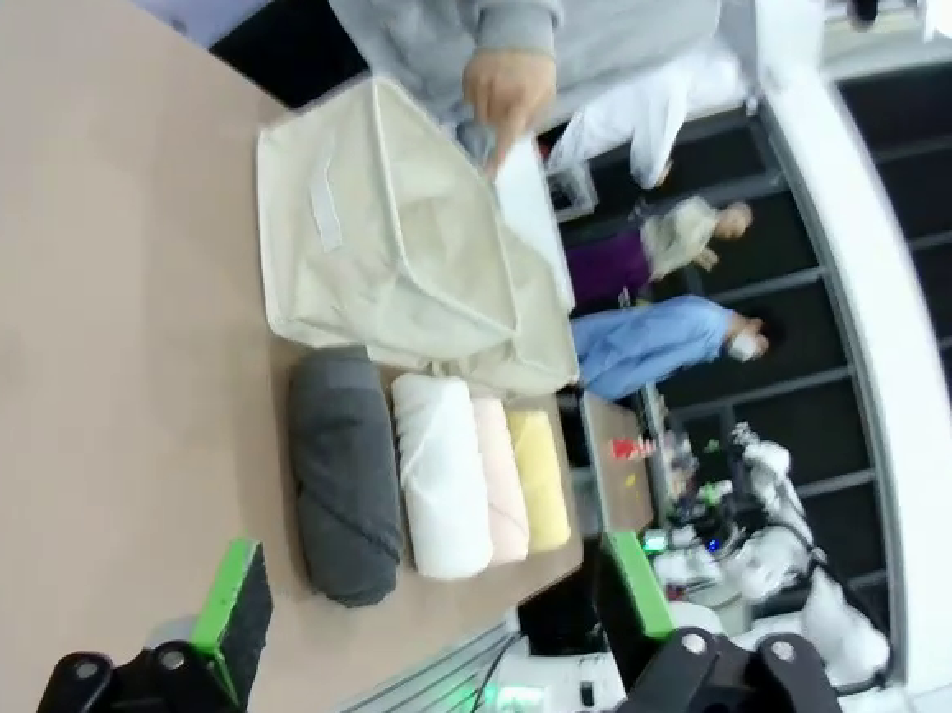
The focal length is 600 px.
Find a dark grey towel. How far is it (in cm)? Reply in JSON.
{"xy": [344, 455], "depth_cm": 44.9}
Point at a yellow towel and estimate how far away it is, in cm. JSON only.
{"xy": [530, 424], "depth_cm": 88.0}
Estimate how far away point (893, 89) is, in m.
3.419
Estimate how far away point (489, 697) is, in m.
0.968
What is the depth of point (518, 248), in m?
0.902
